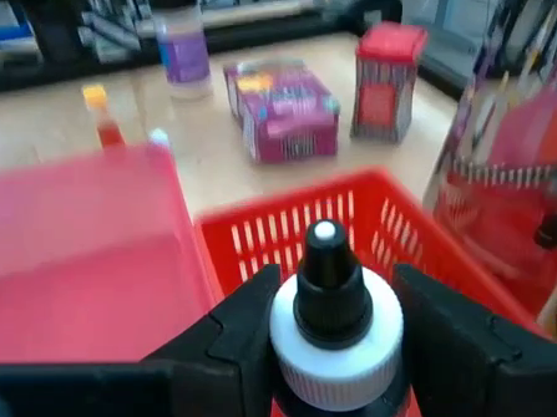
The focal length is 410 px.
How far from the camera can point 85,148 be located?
1.214 ft

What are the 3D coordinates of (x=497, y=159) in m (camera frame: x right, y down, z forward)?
(0.088, -0.019, 0.156)

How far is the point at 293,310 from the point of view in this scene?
3.21 inches

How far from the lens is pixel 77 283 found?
25.2 centimetres

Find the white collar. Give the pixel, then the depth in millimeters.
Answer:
(299,340), 79 millimeters

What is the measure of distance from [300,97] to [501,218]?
0.667 ft

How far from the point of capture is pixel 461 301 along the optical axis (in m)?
0.079

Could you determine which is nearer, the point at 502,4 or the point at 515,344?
the point at 515,344

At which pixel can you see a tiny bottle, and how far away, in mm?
(327, 311), 74 mm

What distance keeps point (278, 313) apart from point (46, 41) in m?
0.507

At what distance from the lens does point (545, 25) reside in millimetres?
128

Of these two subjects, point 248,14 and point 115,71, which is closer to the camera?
point 115,71

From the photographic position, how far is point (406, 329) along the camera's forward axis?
0.089 m

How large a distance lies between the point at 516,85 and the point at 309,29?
45.4 cm

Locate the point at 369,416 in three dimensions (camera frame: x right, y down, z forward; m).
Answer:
(0.018, 0.042, 0.079)

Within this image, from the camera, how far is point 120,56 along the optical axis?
0.489 metres

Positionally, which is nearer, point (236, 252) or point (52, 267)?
point (236, 252)

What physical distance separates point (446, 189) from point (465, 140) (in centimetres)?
2.7

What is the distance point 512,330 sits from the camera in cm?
6.6
